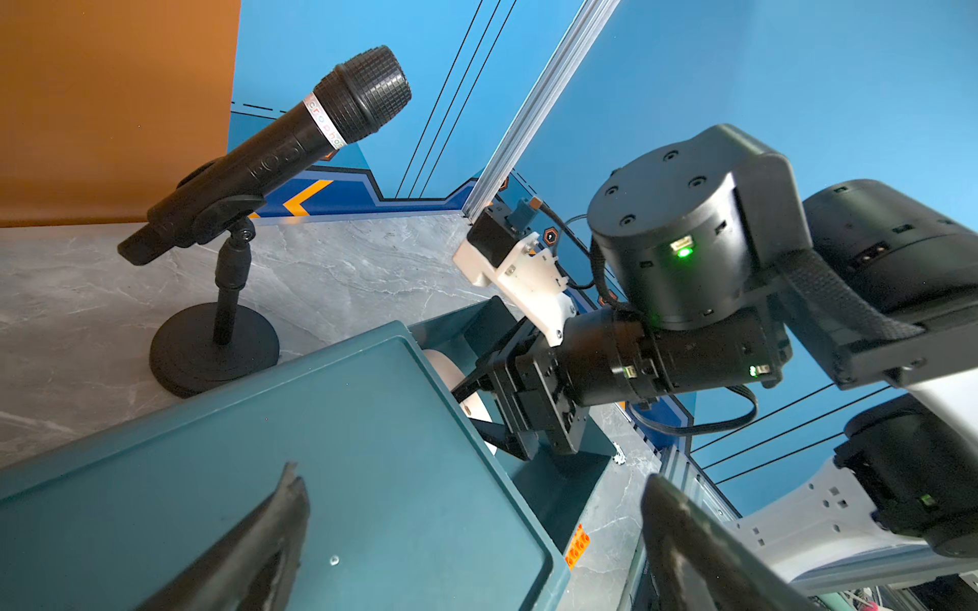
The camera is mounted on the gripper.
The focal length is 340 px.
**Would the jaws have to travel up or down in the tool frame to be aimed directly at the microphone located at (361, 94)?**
up

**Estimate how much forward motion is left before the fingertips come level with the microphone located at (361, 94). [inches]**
8 in

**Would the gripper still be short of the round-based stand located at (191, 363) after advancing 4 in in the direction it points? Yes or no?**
yes

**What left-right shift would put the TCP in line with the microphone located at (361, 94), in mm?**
left: 79 mm

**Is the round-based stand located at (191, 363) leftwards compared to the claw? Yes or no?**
yes

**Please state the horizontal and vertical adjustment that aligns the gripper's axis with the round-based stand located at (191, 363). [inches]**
left: 11 in; down: 5 in

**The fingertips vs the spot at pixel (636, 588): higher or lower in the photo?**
higher

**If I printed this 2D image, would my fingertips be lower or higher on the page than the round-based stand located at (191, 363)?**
lower

